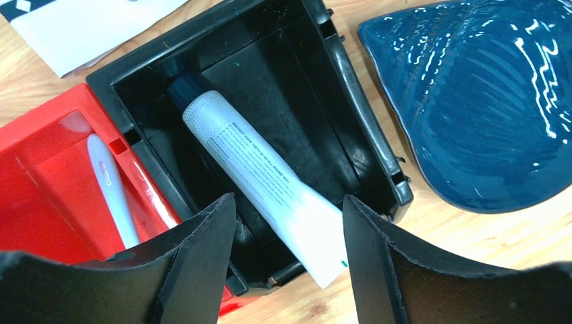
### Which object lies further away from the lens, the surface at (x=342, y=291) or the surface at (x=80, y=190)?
surface at (x=342, y=291)

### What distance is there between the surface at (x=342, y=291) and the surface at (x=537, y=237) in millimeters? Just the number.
195

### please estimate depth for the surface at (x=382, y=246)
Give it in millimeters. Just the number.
85

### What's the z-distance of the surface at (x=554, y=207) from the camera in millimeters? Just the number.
271

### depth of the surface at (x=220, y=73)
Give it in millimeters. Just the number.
215

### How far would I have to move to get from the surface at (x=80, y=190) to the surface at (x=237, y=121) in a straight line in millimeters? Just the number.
140

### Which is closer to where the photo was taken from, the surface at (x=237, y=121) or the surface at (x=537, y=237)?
surface at (x=237, y=121)

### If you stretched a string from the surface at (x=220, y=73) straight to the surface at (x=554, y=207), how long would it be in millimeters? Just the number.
324

